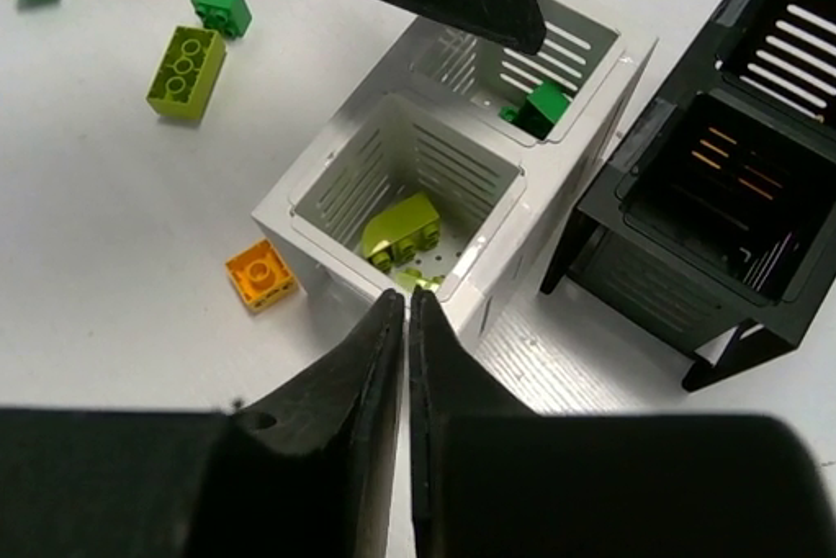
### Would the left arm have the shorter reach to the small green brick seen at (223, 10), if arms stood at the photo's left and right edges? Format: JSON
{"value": "yes"}

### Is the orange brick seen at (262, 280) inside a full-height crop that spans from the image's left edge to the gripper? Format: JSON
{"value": "yes"}

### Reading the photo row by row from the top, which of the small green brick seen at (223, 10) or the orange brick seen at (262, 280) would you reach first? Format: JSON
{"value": "the small green brick"}

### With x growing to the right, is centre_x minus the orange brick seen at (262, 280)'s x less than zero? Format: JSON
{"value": "no"}

